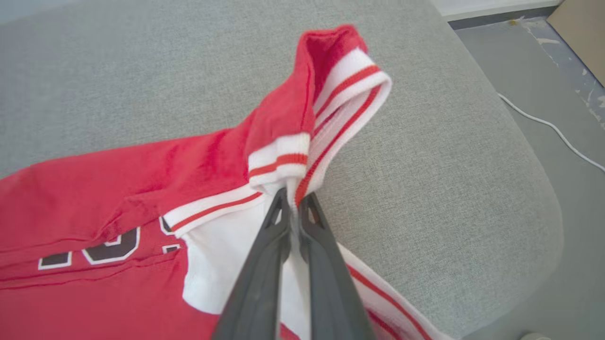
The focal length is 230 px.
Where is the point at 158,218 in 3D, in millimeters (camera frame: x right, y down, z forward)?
(-110, 23, 174)

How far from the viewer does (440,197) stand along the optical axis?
0.194 meters

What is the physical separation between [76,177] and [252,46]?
194 mm

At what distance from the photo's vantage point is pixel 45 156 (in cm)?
19.0

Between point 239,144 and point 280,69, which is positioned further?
point 280,69

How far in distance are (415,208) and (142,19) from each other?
34.3 centimetres

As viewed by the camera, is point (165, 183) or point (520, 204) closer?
point (165, 183)

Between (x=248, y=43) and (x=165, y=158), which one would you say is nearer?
(x=165, y=158)

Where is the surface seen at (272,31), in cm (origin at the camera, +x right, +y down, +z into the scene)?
(-3.3, -16.5, 23.9)

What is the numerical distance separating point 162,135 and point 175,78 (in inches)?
2.40

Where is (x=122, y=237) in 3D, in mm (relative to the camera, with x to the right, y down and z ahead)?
(-136, 37, 170)

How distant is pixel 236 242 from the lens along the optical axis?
0.527 feet

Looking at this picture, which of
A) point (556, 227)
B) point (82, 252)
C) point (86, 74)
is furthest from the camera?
point (86, 74)

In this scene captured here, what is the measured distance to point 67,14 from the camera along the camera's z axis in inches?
10.13

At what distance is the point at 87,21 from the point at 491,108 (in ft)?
1.474

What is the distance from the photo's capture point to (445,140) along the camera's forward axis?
209mm

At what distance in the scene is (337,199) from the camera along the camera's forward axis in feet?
0.622

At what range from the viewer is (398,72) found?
229 millimetres

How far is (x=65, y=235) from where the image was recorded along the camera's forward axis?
164 millimetres

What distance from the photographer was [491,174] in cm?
20.3

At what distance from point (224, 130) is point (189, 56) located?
0.319 ft

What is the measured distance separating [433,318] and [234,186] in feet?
0.590

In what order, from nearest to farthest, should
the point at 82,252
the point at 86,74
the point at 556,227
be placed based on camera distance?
the point at 82,252, the point at 556,227, the point at 86,74
